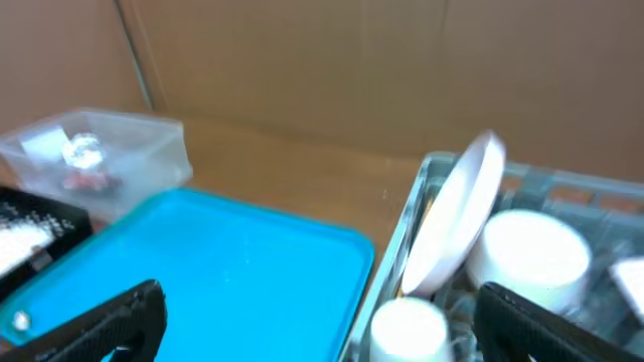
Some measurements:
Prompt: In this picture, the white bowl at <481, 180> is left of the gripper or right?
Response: Looks like right.

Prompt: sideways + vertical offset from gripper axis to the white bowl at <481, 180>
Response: Move the gripper 13.1 centimeters right and 3.9 centimeters down.

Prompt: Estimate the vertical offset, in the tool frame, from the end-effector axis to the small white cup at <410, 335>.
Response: The gripper should go 13.7 centimeters down.

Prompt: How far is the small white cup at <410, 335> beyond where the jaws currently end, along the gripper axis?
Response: Approx. 10.3 centimeters.

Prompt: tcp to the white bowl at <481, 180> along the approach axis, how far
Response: About 17.0 centimeters.

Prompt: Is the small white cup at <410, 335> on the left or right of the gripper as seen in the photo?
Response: Right, I think.

